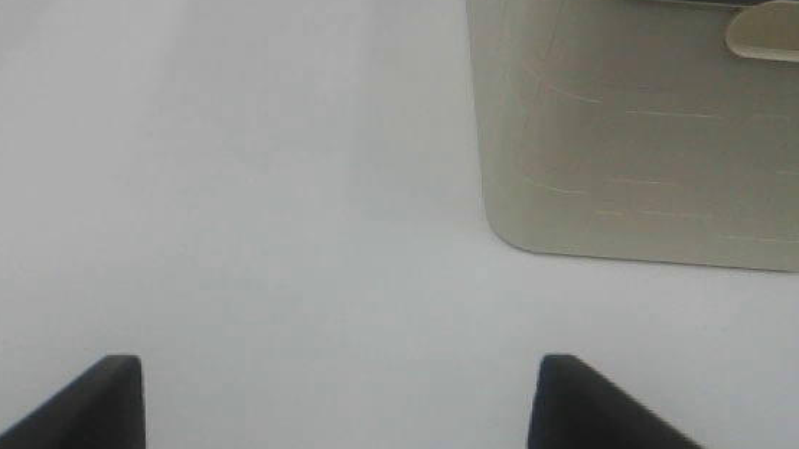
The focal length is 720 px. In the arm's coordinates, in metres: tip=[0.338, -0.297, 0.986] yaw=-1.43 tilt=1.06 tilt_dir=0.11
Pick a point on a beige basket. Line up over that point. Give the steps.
Beige basket: pixel (641, 114)
Where the gripper would land: below the picture
Gap right in the picture ~ 0.149 m
Gap up in the picture ~ 0.197 m
Picture right, in the arm's axes = (cos(yaw), sin(yaw)) = (cos(-1.43), sin(-1.43)) = (0.140, -0.990)
Picture up, in the arm's axes = (-sin(yaw), cos(yaw)) = (0.990, 0.140)
Move = gap right * picture right + gap up * picture up = 0.149 * (0.140, -0.990) + 0.197 * (0.990, 0.140) = (0.216, -0.120) m
New position = tip + move = (0.338, -0.297) + (0.216, -0.120) = (0.554, -0.417) m
Distance to move = sqrt(0.216**2 + (-0.120)**2) = 0.247 m
Lined up already (within 0.02 m)? 0.247 >= 0.02, so no
